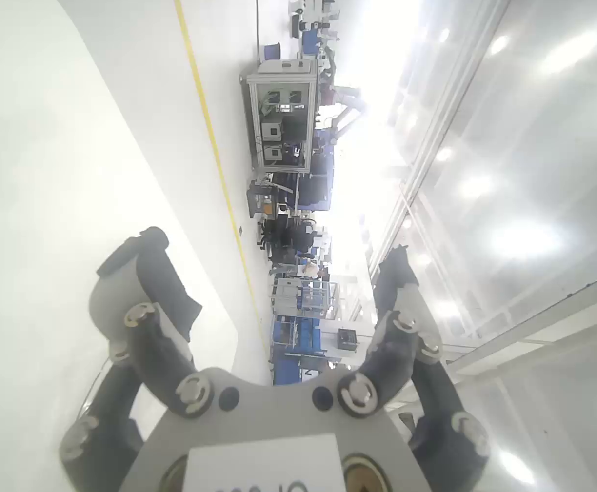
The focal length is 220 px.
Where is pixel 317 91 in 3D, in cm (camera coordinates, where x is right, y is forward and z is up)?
(23.0, 278.9, 197.2)

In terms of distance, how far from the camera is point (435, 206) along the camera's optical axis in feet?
15.11

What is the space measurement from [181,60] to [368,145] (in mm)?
3995

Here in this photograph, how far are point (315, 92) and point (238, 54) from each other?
108.3 centimetres

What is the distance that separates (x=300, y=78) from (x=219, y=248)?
2.29 meters

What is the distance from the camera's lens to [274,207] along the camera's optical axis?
3.36 m

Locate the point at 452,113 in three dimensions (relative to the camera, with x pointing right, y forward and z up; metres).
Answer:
(2.493, 3.746, 2.168)

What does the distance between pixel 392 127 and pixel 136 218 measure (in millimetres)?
5412

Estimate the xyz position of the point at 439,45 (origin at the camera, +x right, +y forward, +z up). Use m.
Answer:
(2.268, 3.697, 3.259)

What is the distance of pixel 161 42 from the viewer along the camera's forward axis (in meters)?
1.40

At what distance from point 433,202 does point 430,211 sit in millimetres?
180

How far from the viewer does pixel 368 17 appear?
3.95m

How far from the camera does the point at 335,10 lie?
10.855 ft

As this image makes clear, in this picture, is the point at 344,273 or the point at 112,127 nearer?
the point at 112,127

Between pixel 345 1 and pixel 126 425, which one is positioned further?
pixel 345 1

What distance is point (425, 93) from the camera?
4165 millimetres

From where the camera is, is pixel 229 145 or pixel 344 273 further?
pixel 344 273

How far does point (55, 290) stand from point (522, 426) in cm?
544.9

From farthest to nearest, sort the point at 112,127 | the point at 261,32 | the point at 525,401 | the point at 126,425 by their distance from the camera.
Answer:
1. the point at 525,401
2. the point at 261,32
3. the point at 112,127
4. the point at 126,425

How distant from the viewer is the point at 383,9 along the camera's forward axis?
3909 millimetres

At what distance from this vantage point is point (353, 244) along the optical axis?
5971mm

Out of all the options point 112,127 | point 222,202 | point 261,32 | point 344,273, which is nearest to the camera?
point 112,127

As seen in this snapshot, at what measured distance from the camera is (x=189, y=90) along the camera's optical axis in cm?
174.7
